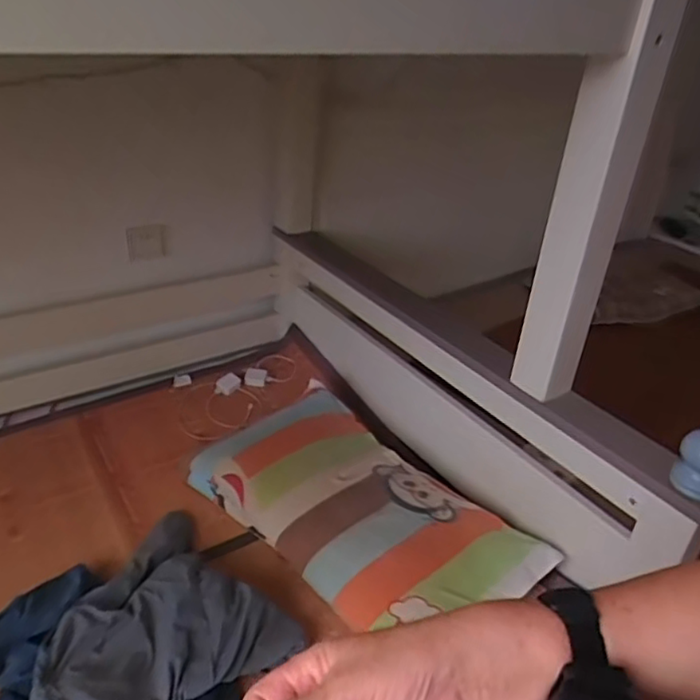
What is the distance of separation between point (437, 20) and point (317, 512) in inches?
35.66

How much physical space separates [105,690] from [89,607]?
0.562 ft

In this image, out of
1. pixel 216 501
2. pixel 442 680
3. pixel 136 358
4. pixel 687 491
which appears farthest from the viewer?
pixel 136 358

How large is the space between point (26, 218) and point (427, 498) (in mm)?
1143

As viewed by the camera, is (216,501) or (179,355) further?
(179,355)

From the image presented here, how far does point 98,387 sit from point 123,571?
0.696 meters

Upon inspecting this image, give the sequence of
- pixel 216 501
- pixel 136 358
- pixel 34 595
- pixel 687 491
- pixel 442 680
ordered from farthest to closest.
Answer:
pixel 136 358
pixel 216 501
pixel 34 595
pixel 687 491
pixel 442 680

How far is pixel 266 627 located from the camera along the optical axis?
1.038 metres

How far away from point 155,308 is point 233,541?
0.736 m

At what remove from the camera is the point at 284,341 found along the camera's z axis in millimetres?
1830

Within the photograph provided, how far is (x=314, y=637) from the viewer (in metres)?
1.161

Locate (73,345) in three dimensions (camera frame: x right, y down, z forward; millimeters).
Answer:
(-742, -12, 1679)

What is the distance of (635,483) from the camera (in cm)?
98.3

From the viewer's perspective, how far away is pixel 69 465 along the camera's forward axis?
1.439 metres

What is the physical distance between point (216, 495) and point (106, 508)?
23.0 centimetres

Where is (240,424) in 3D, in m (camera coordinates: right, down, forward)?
(-0.285, 0.194, 1.626)

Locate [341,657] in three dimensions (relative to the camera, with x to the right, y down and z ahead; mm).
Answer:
(-5, 167, 341)

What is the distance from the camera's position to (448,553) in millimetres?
1160

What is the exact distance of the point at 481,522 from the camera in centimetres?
120.1

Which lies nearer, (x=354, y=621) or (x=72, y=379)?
(x=354, y=621)

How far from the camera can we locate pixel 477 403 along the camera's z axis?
4.208ft

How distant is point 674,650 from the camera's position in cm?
35.6
